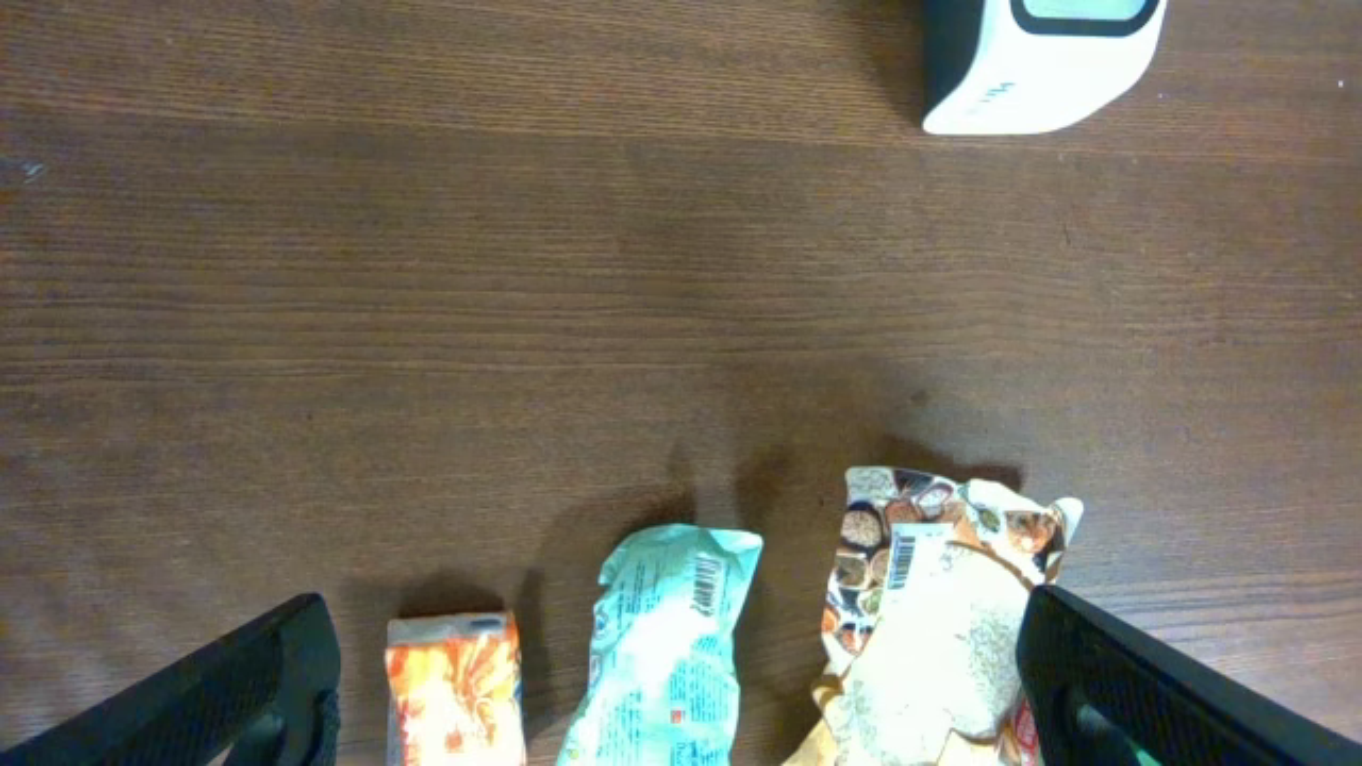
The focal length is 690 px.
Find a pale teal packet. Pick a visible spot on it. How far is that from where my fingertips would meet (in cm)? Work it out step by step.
Where the fingertips would meet: at (677, 628), depth ~ 9.5 cm
Pale teal packet: at (654, 715), depth ~ 28.6 cm
Forward = object depth - fingertip depth = 28.6 - 9.5 = 19.1 cm
Right of the fingertips ~ -1.1 cm
Down from the fingertips ~ 10.4 cm
Total distance = sqrt(forward**2 + right**2 + down**2) = sqrt(19.1**2 + (-1.1)**2 + 10.4**2) = 21.8 cm
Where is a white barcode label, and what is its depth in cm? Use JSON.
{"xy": [707, 564], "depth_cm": 29.0}
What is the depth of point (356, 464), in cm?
29.1
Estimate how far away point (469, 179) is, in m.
0.297
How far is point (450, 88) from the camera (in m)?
0.293
